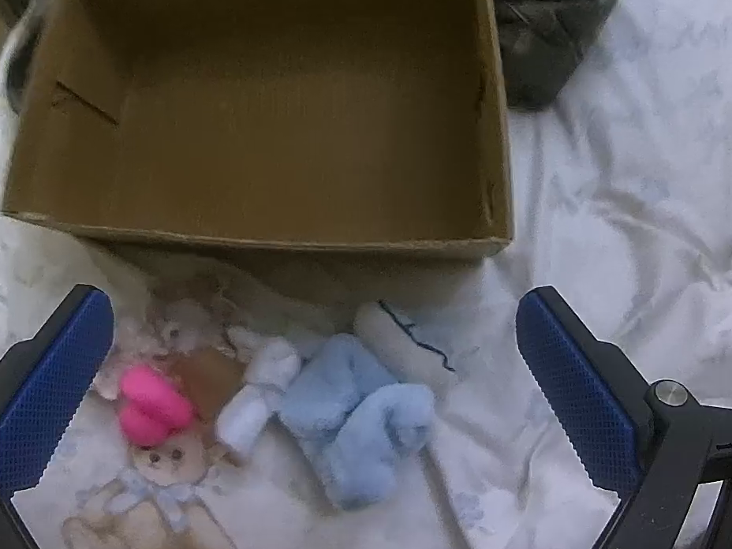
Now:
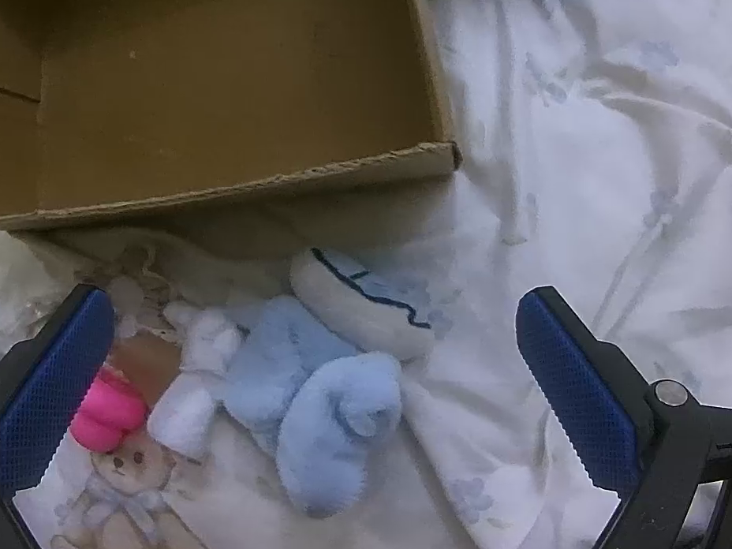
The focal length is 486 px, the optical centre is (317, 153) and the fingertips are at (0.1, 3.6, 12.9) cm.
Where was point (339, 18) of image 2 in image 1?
[413, 118]
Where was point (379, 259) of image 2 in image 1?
[422, 316]
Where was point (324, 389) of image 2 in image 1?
[381, 405]
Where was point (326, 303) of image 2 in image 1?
[385, 342]
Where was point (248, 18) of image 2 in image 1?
[333, 102]
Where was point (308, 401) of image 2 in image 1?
[367, 413]
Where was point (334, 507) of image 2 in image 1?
[374, 499]
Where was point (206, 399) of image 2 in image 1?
[263, 409]
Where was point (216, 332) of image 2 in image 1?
[284, 355]
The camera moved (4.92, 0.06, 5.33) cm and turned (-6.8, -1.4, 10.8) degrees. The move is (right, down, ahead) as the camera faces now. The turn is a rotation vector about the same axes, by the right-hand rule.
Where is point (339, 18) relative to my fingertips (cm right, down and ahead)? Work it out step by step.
Same point in image 1: (413, 118)
Lens distortion: small
Corrected for the turn = (413, 118) rotated by (6.8, 1.4, -10.8) degrees = (413, 40)
Parallax in x = 413 - 339 = 74 px
Pixels from centre = 413 - 317 = 96 px
Depth = (focal length × move right - pixels from centre × move ahead) / parallax = (486 × 4.92 - 96 × 5.33) / 74 = (2391.12 - 511.68) / 74 = 1879.44 / 74 = 25.4 cm
Right of the camera ≈ 1.2 cm
Down from the camera ≈ -7.2 cm
From the fingertips = (right, down, depth) - fingertips = (1.2, -7.2, 25.4) - (0.1, 3.6, 12.9) = (1.1, -10.8, 12.5) cm
Between the fingers? no
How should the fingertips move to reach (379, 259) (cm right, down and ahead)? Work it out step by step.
Same point in image 1: (422, 316)
Lens distortion: too large to triangulate
Estimated depth ≈ 21.5 cm
Right of the camera = (x - centre x) × depth / focal length = (379 - 317) × 21.5 / 486 = 2.7 cm
Down from the camera = (y - centre y) × depth / focal length = (259 - 153) × 21.5 / 486 = 4.7 cm
From the fingertips = (right, down, depth) - fingertips = (2.7, 4.7, 21.5) - (0.1, 3.6, 12.9) = (2.6, 1.1, 8.6) cm
Between the fingers? no
